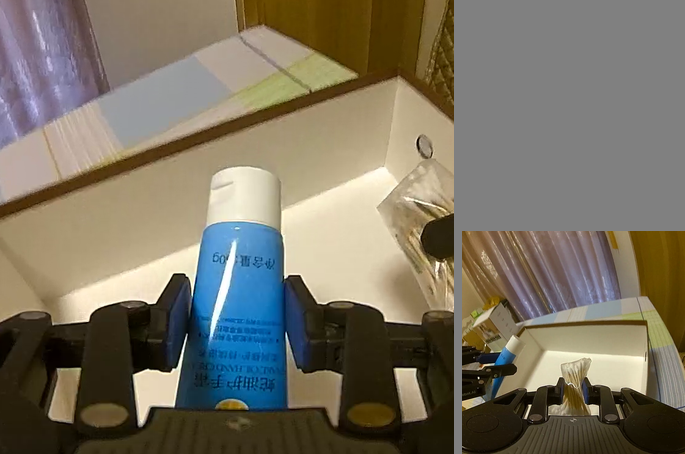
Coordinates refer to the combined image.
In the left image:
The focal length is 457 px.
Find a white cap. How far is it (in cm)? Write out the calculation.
Pixel: (245, 196)
Edge pixels: (210, 195), (280, 200)
Size in the image = sqrt((280 - 210)^2 + (200 - 195)^2) = 70 px
Actual size ≈ 2.4 cm
Depth = focal length * actual size / size in the image = 457 * 2.4 / 70 = 15.7 cm
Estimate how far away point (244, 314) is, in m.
0.127
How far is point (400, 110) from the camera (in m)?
0.366
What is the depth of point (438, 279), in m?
0.197
